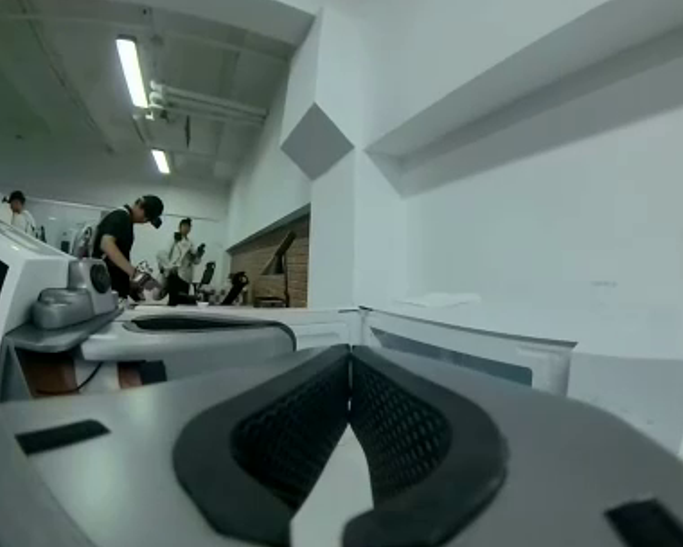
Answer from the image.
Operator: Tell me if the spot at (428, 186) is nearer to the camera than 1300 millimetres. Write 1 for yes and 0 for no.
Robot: 1
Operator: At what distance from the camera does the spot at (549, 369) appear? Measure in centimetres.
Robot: Roughly 21.6 centimetres.
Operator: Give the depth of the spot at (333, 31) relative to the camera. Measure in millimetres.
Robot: Roughly 780 millimetres.
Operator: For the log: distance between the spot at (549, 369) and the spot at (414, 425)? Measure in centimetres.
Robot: Roughly 22.7 centimetres in a straight line.
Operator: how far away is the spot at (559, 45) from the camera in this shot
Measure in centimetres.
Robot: I'd estimate 29.4 centimetres.
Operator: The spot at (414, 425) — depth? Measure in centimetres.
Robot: Maybe 7.5 centimetres.
